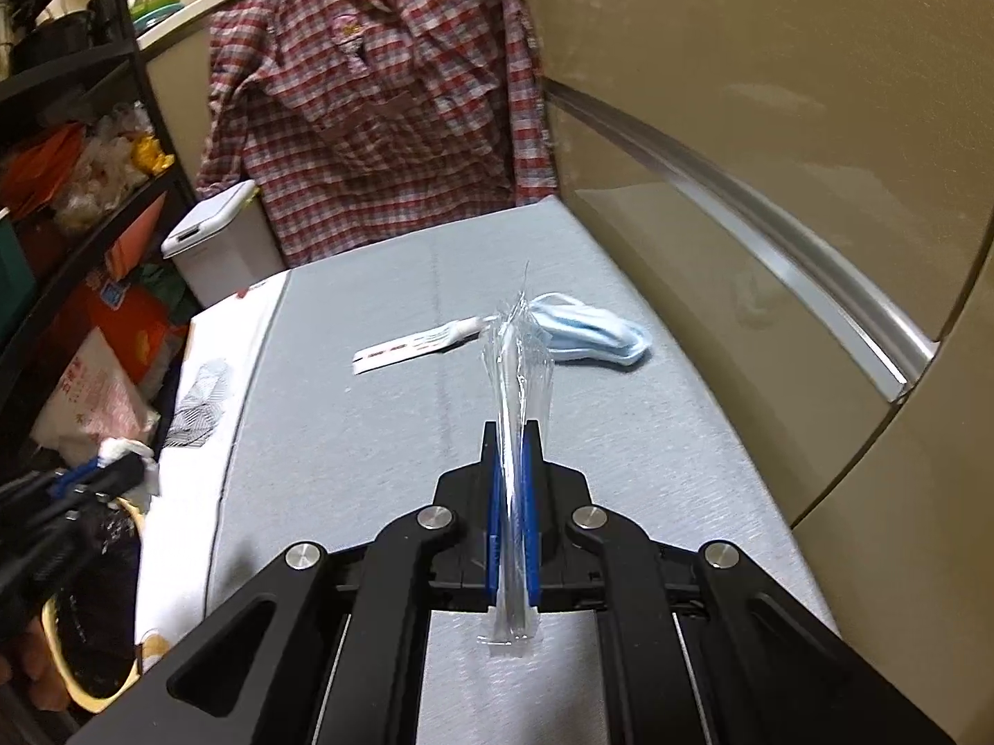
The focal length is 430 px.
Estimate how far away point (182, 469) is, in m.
0.287
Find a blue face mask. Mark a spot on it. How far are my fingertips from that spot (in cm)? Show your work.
Where the fingertips would meet: pixel (513, 450), depth ~ 12.9 cm
Blue face mask: pixel (580, 330), depth ~ 31.2 cm
Ahead = object depth - fingertip depth = 31.2 - 12.9 = 18.3 cm
Right of the fingertips ~ 5.1 cm
Down from the fingertips ~ -3.8 cm
Straight-line distance = sqrt(ahead**2 + right**2 + down**2) = sqrt(18.3**2 + 5.1**2 + (-3.8)**2) = 19.4 cm
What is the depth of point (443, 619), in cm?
20.1
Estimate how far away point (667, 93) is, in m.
0.261
